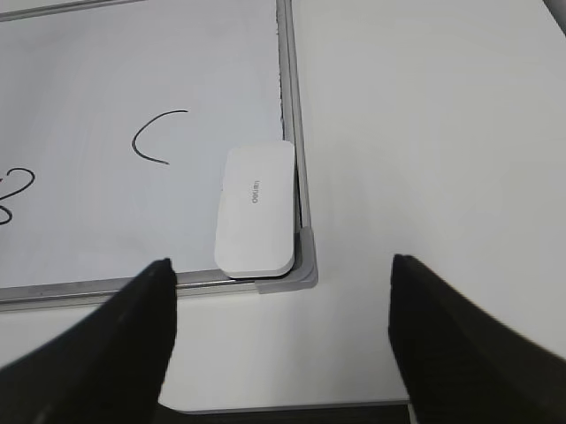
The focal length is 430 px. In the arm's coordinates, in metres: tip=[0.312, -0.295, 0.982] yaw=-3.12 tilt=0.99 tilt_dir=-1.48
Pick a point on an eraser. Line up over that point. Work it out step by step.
Eraser: pixel (256, 209)
Going straight down, the gripper lands at: (307, 390)
Gap right in the picture ≈ -0.032 m
Gap up in the picture ≈ 0.125 m
Picture right, in the arm's axes = (cos(yaw), sin(yaw)) = (cos(-3.12), sin(-3.12)) = (-1.000, -0.022)
Picture up, in the arm's axes = (-sin(yaw), cos(yaw)) = (0.022, -1.000)
Move = gap right × picture right + gap up × picture up = -0.032 × (-1.000, -0.022) + 0.125 × (0.022, -1.000) = (0.035, -0.124) m
New position = tip + move = (0.312, -0.295) + (0.035, -0.124) = (0.347, -0.419) m
Distance to move = √(0.035² + (-0.124)²) = 0.129 m
Lined up before the move (within 0.02 m)? 0.129 ≥ 0.02, so no
